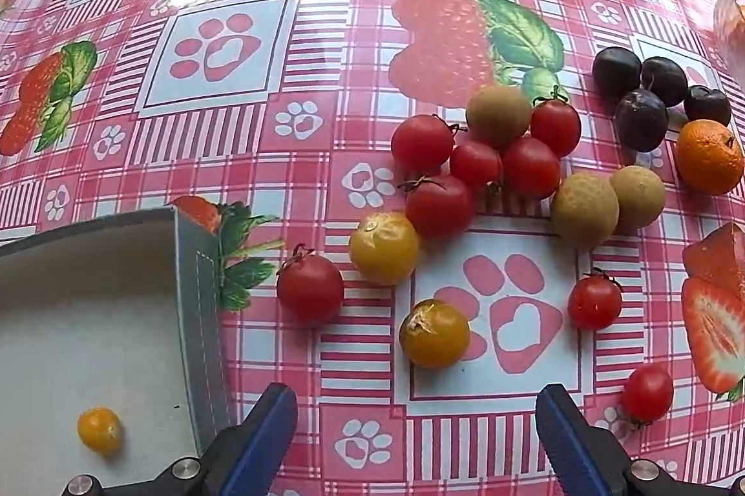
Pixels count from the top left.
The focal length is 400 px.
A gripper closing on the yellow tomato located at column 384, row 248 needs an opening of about 23mm.
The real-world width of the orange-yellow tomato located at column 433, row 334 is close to 22mm.
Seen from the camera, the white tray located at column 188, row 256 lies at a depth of 109mm.
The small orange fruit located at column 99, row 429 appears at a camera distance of 107mm.
